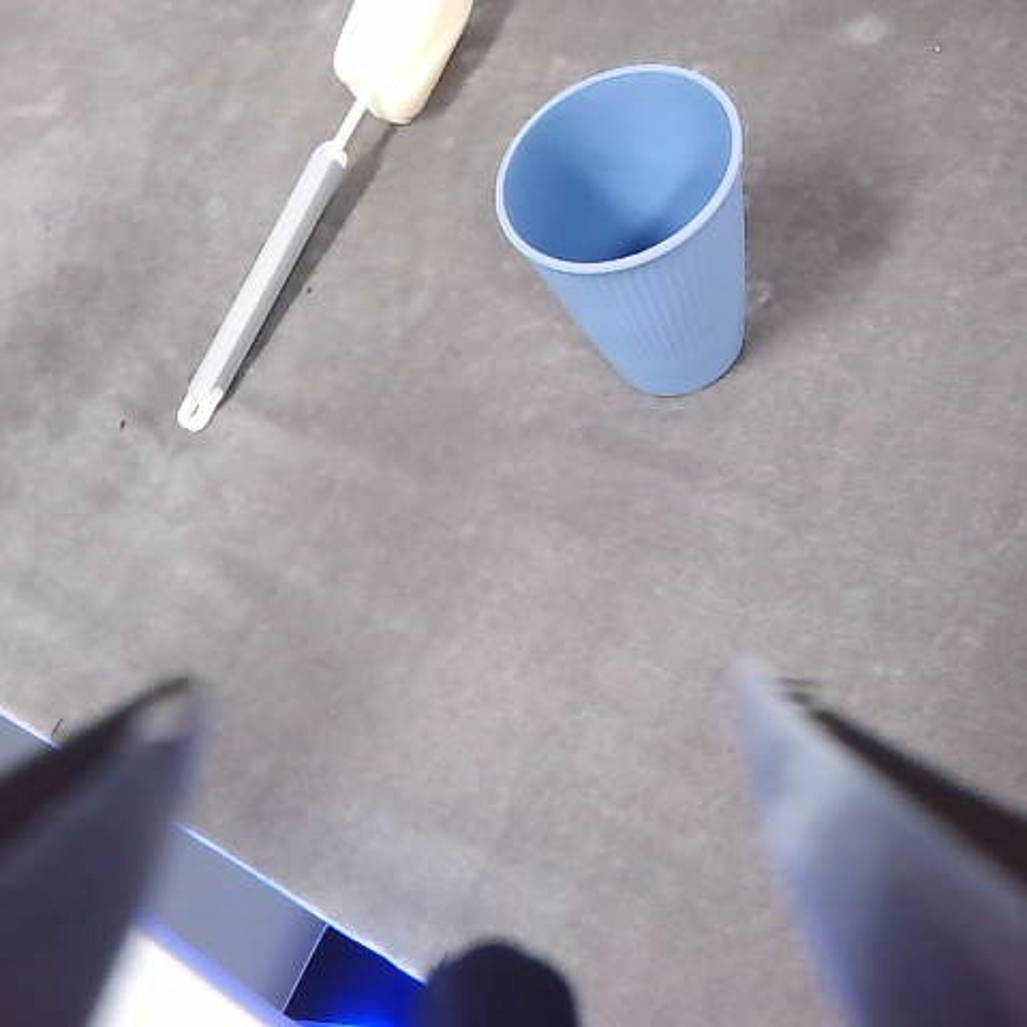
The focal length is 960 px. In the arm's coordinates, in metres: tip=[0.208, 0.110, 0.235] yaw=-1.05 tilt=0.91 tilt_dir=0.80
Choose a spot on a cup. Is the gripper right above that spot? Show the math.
Cup: at (621, 180)
Where the gripper would land: (698, 897)
Offset right in the image ≈ 0.006 m (measured parallel to the ground, though from here the point appears left of the landing spot)
Offset up in the image ≈ 0.247 m
Image right, in the arm's axes = (cos(yaw), sin(yaw)) = (cos(-1.05), sin(-1.05)) = (0.498, -0.867)
Image up, in the arm's axes = (-sin(yaw), cos(yaw)) = (0.867, 0.498)
Move = offset right × image right + offset up × image up = 0.006 × (0.498, -0.867) + 0.247 × (0.867, 0.498) = (0.217, 0.118) m
Goal = tip + move = (0.208, 0.110) + (0.217, 0.118) = (0.425, 0.228) m
Length of the move = √(0.217² + 0.118²) = 0.247 m
Lined up (within 0.02 m)? 0.247 ≥ 0.02, so no
